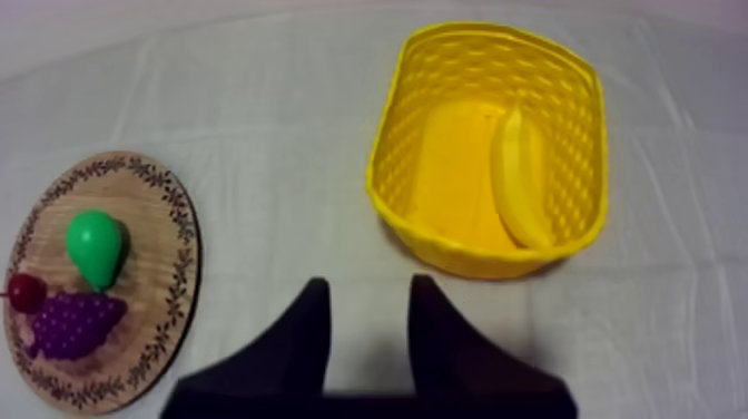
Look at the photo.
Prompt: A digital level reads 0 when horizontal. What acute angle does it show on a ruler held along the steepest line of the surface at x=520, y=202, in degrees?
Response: 4 deg

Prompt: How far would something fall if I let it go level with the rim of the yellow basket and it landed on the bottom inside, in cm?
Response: 10.5 centimetres

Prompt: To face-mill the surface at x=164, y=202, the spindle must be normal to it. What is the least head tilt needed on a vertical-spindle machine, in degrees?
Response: 7 deg

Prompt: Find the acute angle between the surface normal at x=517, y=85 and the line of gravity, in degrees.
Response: 81 deg

